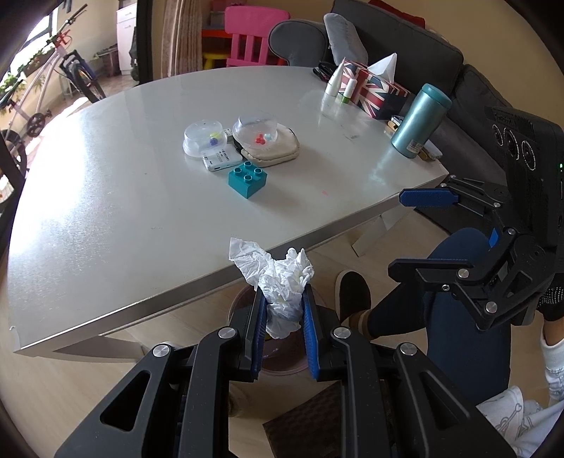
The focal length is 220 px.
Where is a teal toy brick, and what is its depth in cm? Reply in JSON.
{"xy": [245, 178], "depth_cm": 21.9}
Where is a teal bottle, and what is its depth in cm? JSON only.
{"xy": [431, 104], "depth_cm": 25.8}
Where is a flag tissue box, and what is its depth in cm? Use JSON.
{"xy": [382, 99], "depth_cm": 37.7}
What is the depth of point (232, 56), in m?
0.899
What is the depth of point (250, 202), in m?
0.234
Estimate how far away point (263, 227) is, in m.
0.222
